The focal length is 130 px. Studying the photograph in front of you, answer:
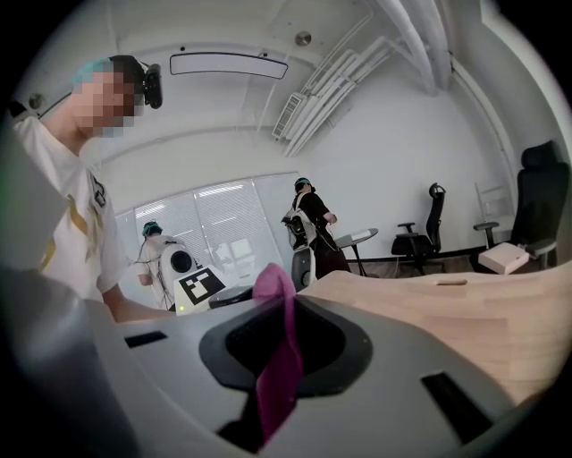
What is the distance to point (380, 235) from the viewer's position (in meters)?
1.95

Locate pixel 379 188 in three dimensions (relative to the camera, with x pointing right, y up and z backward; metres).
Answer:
(1.348, 0.618, -1.768)

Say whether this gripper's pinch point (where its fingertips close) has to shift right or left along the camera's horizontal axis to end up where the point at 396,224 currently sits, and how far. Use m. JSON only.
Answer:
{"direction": "right", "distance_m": 1.578}

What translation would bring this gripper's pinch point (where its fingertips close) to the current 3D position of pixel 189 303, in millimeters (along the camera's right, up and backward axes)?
(-119, -40, -28)

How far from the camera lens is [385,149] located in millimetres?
1505

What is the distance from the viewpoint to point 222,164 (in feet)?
7.22

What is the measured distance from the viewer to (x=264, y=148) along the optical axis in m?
2.61

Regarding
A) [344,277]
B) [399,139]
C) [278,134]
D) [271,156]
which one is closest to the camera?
[344,277]

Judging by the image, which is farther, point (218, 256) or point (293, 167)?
point (293, 167)

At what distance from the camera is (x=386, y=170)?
1601mm

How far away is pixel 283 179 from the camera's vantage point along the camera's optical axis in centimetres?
270.4

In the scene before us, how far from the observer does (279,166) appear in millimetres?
2696

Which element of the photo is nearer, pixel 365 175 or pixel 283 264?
pixel 365 175

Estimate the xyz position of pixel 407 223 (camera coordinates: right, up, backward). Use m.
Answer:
(1.617, 0.086, -1.499)

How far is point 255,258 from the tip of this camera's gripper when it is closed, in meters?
2.24

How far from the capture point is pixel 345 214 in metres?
2.42

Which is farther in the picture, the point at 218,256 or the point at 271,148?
the point at 271,148

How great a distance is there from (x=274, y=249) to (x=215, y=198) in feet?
4.47

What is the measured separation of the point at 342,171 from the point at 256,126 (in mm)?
1940

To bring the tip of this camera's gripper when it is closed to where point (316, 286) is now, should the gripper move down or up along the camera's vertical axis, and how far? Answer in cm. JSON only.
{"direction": "down", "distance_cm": 28.8}

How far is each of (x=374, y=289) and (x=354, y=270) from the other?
6.811 ft

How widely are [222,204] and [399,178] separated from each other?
107.46 inches

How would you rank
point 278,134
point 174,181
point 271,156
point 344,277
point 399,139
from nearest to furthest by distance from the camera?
point 344,277
point 399,139
point 174,181
point 278,134
point 271,156

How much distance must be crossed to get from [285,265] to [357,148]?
2.35 metres

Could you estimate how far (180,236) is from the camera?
1.79 meters

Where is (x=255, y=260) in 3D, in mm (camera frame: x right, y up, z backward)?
(-583, -531, -2223)

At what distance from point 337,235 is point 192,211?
8.934 feet
